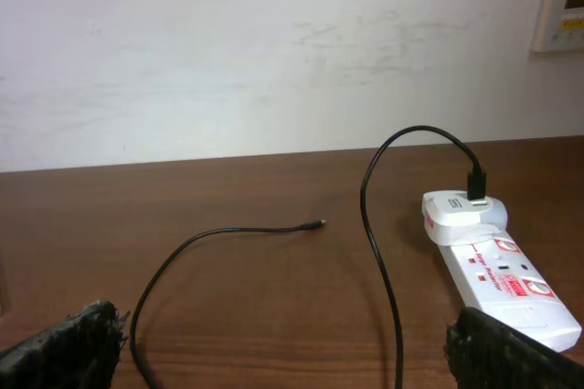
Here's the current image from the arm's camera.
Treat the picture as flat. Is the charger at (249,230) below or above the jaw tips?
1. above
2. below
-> 1. above
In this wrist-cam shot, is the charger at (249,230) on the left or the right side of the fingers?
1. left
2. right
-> 1. left
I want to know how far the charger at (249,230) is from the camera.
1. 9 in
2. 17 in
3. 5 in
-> 2. 17 in
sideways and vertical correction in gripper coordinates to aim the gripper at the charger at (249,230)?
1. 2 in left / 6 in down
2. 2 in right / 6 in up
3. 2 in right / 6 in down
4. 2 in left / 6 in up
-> 1. 2 in left / 6 in down
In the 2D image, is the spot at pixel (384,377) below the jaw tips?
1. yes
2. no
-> 1. yes
